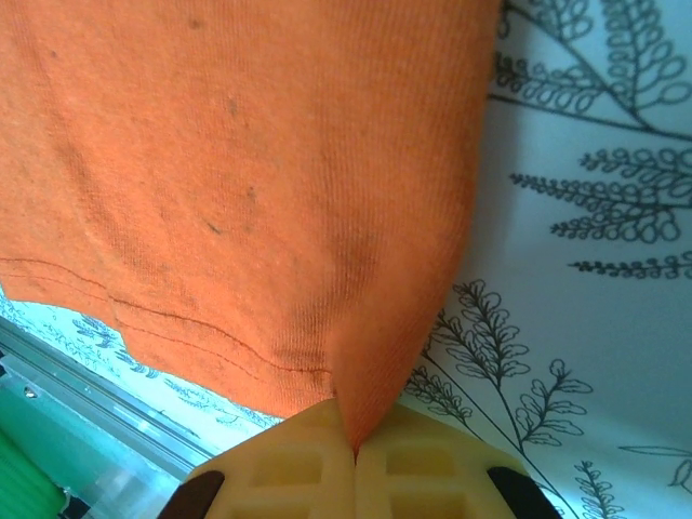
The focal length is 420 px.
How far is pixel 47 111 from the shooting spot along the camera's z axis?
0.272ft

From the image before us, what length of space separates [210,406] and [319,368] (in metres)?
0.08

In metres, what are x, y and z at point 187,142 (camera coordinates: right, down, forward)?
(-0.027, -0.019, 0.070)

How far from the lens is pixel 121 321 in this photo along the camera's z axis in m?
0.11

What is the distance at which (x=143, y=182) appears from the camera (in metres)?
0.08

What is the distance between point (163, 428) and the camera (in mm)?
193

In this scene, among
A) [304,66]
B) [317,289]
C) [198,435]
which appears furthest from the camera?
[198,435]

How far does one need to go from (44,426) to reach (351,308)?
0.45m

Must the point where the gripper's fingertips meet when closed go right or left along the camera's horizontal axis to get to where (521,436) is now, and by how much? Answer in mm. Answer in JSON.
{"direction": "right", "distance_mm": 30}

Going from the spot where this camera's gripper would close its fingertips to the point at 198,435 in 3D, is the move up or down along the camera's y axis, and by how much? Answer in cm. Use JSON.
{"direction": "down", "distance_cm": 3.6}

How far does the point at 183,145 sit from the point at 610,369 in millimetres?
75

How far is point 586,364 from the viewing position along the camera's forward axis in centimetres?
6.1

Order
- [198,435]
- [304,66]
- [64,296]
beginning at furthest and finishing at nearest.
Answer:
[198,435]
[64,296]
[304,66]

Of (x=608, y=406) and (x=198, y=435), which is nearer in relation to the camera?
(x=608, y=406)

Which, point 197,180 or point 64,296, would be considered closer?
point 197,180

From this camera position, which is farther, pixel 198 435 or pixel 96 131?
pixel 198 435

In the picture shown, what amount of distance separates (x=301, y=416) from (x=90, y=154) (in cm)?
6.7

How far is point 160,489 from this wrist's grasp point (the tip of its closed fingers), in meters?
0.26

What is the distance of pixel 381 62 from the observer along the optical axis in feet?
0.15

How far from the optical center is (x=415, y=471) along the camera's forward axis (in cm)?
7.2

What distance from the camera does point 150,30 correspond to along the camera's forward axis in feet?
0.20

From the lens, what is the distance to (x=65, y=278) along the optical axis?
0.435 feet

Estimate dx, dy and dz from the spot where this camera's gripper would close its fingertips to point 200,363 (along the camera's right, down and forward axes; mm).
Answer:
(-40, -9, 15)

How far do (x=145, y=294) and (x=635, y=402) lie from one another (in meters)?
0.10

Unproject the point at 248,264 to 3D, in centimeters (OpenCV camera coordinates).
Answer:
(-1.9, 0.1, 7.9)

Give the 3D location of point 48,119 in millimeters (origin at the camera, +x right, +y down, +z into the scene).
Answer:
(-61, -28, 84)
